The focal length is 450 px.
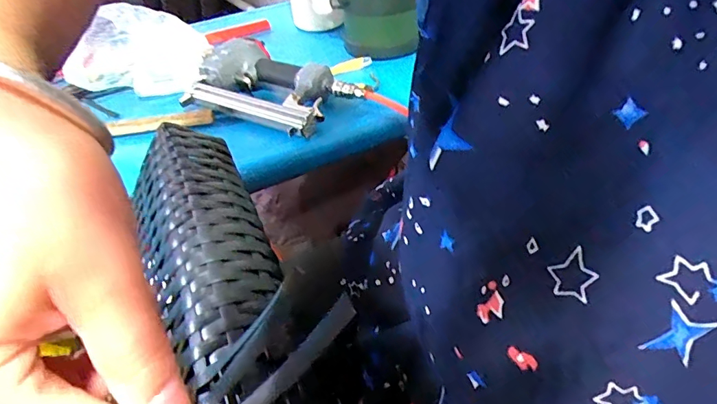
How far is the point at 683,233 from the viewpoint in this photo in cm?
11.4

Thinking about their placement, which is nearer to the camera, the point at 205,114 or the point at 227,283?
the point at 227,283

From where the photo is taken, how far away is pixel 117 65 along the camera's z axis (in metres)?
0.859

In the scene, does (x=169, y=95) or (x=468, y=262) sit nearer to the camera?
(x=468, y=262)

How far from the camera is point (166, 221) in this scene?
0.324 m

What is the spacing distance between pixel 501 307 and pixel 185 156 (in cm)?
29.7

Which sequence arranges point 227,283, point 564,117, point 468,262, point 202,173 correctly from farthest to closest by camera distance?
1. point 202,173
2. point 227,283
3. point 468,262
4. point 564,117

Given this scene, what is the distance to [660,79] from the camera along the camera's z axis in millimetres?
126

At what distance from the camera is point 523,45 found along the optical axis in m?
0.143

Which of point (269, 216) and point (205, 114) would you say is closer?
point (205, 114)

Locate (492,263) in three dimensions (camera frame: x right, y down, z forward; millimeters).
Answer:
(49, 23, 166)

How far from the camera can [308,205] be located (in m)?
1.049

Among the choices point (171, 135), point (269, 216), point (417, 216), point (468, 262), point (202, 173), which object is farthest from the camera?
point (269, 216)

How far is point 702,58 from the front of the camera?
0.118 m

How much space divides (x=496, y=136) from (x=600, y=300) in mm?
65

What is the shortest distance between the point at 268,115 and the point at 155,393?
0.510 m

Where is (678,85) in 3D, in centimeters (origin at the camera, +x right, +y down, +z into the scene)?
(8.7, -3.1, 12.2)

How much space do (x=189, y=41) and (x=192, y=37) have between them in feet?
0.040

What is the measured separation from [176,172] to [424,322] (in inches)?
9.55

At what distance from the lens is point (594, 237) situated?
5.15 inches

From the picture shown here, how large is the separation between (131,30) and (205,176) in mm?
557

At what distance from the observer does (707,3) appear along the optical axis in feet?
0.385

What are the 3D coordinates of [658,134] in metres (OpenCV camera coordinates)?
(0.083, -0.019, 0.125)
